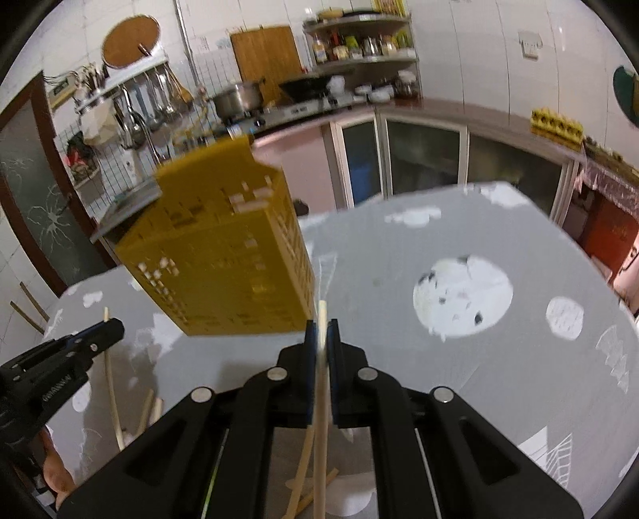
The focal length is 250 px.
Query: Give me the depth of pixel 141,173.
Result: Maybe 107.2 cm.
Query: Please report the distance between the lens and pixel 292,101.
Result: About 119.5 cm.
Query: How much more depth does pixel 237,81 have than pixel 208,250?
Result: by 99.2 cm
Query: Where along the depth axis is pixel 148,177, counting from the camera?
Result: Somewhere near 108.4 cm.
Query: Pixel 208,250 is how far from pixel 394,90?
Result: Around 183.6 cm, point to point.
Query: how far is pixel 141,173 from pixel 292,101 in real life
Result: Straight line: 96.6 cm.
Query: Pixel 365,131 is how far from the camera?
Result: Depth: 121.6 cm.
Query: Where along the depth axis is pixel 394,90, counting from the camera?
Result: Maybe 138.7 cm.
